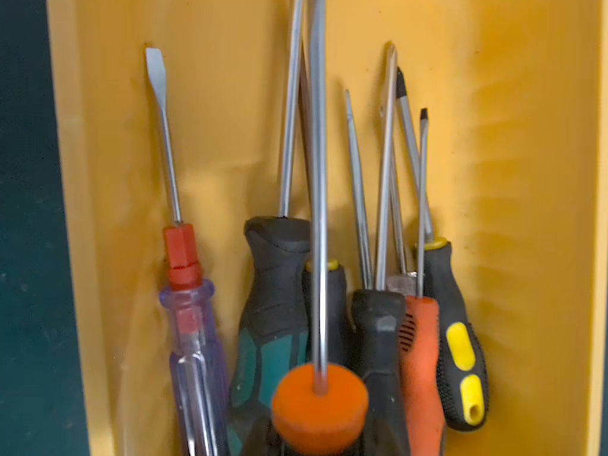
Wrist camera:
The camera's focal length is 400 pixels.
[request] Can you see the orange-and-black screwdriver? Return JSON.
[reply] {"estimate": true}
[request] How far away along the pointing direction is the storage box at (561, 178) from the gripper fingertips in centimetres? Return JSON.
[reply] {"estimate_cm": 6.9}
